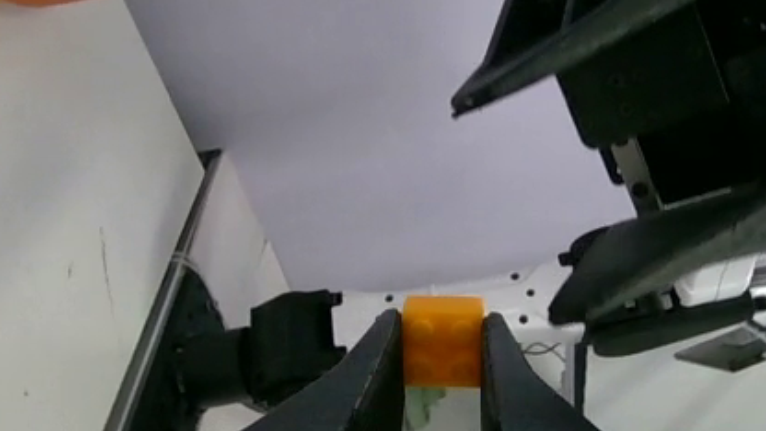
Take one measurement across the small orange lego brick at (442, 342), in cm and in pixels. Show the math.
Physical span ≈ 1.8 cm
Endpoints: (442, 295), (442, 387)
Apparent span = 387 - 295 = 92 px
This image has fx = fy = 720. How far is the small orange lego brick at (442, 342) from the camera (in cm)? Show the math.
Distance from the camera = focal length × physical span / apparent span = 720 × 1.8 / 92 = 14.1 cm
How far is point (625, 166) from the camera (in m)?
0.248
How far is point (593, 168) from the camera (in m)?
0.872
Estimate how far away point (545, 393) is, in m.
0.099
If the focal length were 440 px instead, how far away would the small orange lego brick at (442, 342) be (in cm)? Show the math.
Distance from the camera = focal length × physical span / apparent span = 440 × 1.8 / 92 = 8.6 cm
